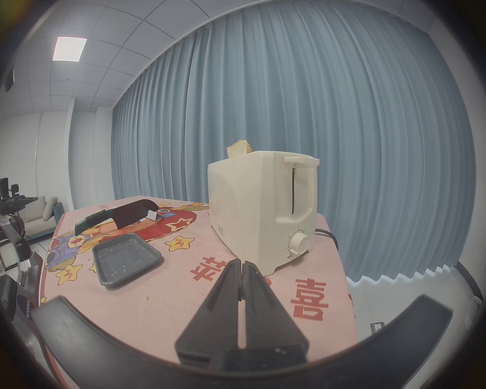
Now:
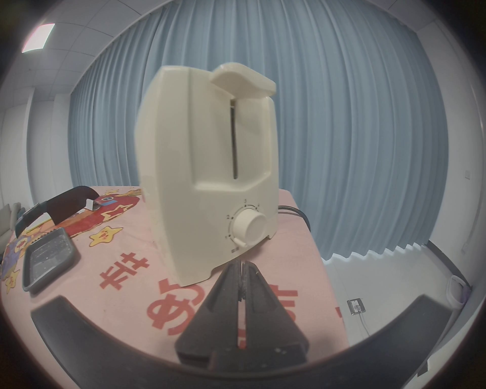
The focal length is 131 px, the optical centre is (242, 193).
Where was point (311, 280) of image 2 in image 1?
[335, 278]
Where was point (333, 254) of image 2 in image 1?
[362, 277]
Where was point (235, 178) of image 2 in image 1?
[292, 213]
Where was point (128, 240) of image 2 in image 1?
[204, 248]
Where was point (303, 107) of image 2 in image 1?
[335, 131]
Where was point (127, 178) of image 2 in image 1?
[169, 190]
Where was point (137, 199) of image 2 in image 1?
[194, 214]
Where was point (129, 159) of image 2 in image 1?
[173, 173]
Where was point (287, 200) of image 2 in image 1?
[321, 224]
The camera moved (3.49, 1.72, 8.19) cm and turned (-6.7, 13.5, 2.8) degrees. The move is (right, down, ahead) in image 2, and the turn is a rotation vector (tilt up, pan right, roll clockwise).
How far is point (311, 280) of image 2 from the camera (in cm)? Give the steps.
In image 1: (335, 278)
Lens distortion: too large to triangulate
Depth by eye ≈ 9.1 cm
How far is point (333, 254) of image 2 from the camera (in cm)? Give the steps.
In image 1: (362, 277)
Lens distortion: too large to triangulate
Depth by eye ≈ 92.7 cm
